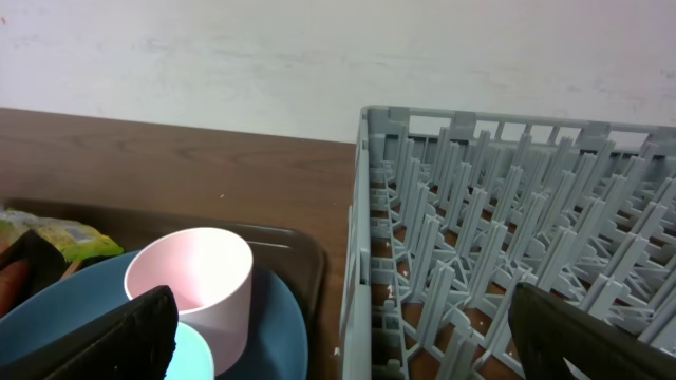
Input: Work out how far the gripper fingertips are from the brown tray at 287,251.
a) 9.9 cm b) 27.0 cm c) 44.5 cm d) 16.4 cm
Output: b
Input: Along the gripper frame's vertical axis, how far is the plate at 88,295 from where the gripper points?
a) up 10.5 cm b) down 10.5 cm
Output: b
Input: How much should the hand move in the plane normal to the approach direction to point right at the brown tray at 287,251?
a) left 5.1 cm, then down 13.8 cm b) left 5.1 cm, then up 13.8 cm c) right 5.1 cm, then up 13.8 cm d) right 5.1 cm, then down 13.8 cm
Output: a
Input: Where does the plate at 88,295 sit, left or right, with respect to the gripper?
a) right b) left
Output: b
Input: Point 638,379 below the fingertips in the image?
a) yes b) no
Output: a
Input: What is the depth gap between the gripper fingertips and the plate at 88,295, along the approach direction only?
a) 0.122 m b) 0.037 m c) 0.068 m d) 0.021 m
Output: a
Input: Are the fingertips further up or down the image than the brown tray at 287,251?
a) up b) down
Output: b
